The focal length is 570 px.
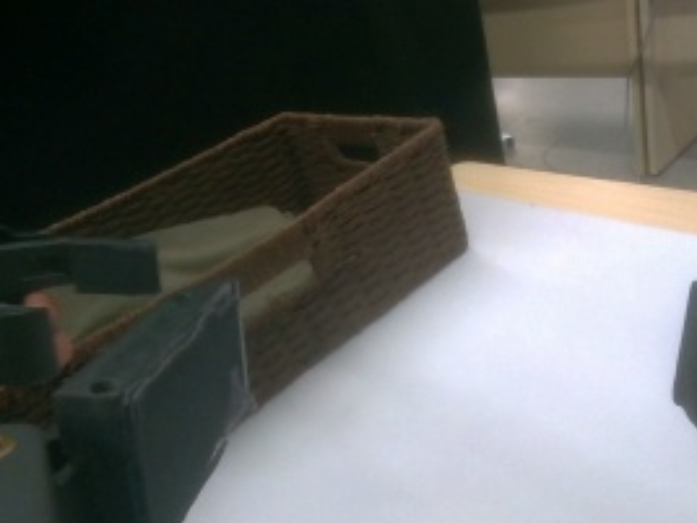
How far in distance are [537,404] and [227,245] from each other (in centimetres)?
36.1

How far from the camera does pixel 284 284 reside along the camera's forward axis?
0.421 metres

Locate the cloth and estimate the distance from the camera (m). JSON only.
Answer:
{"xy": [201, 253], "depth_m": 0.588}

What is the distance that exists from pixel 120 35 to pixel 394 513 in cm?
118.4

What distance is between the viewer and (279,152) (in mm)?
663

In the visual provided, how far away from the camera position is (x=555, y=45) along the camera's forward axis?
5.897 feet

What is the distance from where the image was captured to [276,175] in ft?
2.197

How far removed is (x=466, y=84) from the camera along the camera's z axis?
153.3 centimetres

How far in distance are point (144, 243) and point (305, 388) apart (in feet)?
0.680

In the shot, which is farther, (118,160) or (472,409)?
(118,160)

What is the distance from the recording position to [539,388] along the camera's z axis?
0.349 metres

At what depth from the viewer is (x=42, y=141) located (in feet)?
3.828

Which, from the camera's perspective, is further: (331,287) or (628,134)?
(628,134)

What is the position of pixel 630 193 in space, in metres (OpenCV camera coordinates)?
(0.281, -0.068, 0.537)

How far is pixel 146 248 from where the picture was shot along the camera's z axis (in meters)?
0.257

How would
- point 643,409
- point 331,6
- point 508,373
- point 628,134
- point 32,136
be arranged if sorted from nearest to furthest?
point 643,409 < point 508,373 < point 32,136 < point 331,6 < point 628,134

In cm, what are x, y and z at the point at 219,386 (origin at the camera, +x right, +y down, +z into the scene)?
(-1.7, 1.7, 7.8)

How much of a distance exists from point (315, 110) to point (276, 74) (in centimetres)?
15.2
